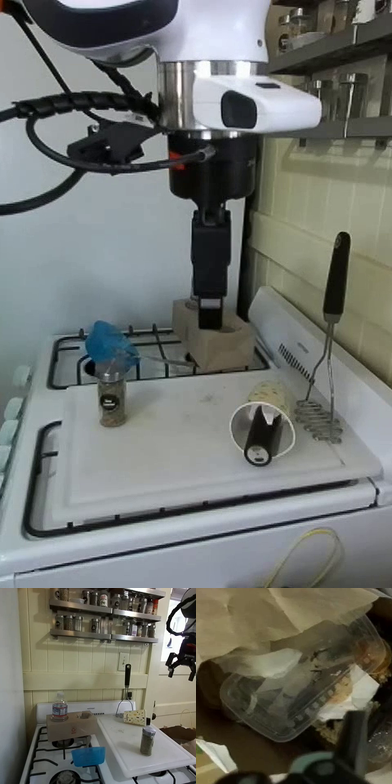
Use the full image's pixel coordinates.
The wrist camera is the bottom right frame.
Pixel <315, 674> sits 0.669 m from the camera.
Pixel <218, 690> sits 0.657 m from the camera.
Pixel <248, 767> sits 0.592 m from the camera.
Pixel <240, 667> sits 0.596 m from the camera.
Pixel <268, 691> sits 0.680 m from the camera.
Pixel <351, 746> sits 0.130 m from the camera.
